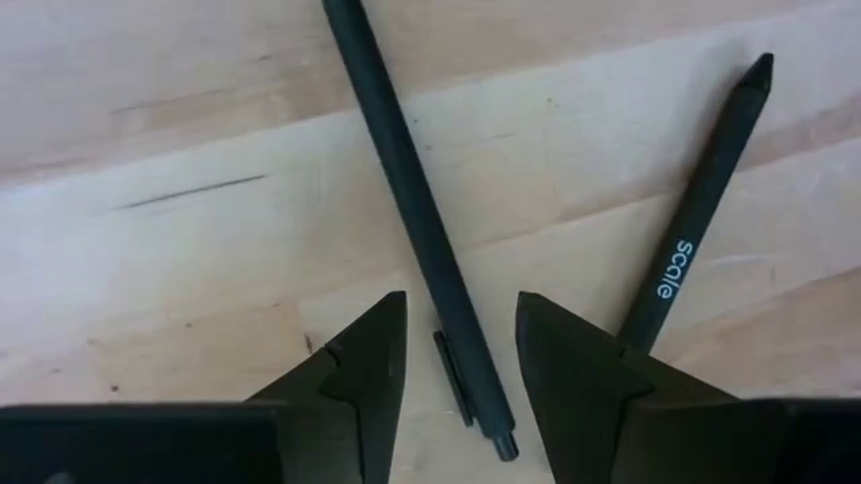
(1) In a mirrored copy of this image, which would be further left, the plain pen at (412, 221) or the lettered pen at (693, 231)?
Solution: The lettered pen
(2) Counting everything to the gripper's left as seen by the camera, is the lettered pen at (693, 231) one of the things counted?
Solution: No
